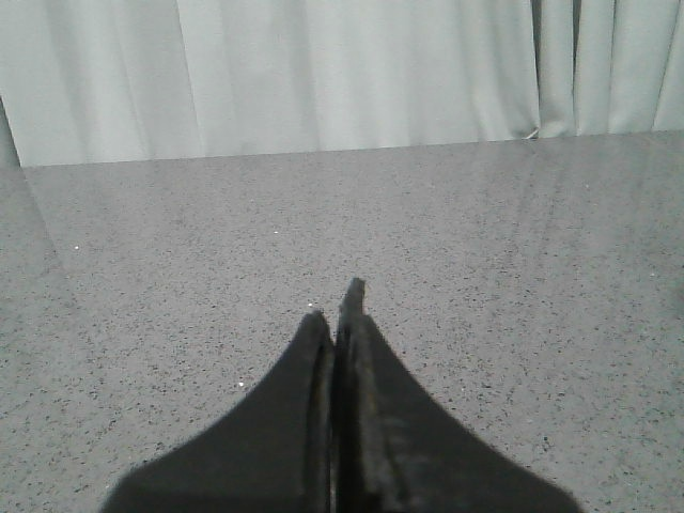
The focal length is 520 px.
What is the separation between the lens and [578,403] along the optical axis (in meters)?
0.341

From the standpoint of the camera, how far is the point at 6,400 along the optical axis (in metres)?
0.374

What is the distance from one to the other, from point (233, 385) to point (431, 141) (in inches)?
22.34

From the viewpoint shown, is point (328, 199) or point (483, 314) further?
point (328, 199)

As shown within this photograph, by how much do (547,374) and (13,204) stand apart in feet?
2.243

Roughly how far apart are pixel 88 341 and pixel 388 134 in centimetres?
54.3

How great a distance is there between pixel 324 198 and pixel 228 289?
0.218 m

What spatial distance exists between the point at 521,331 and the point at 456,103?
0.486 meters

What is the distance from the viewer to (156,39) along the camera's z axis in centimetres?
75.2

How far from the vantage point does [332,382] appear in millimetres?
109

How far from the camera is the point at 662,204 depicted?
591 millimetres

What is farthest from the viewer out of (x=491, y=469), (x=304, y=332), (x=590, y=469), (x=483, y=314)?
(x=483, y=314)

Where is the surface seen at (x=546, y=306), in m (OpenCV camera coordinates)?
(0.168, 0.061, 0.435)

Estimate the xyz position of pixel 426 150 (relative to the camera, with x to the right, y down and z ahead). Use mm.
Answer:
(130, -128, 810)

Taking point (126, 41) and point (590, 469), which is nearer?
point (590, 469)

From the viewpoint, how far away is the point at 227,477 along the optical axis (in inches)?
2.21

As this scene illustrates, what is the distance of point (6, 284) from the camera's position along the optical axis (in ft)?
1.701

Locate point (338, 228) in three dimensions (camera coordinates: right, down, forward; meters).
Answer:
(-0.005, -0.005, 0.587)

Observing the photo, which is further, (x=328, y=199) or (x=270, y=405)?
(x=328, y=199)

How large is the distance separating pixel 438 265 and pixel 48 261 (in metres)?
0.405

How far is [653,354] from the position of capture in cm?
37.8

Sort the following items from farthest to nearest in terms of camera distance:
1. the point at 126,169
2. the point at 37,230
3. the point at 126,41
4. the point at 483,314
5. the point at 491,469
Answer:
the point at 126,169
the point at 126,41
the point at 37,230
the point at 483,314
the point at 491,469

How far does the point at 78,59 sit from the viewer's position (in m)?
0.771
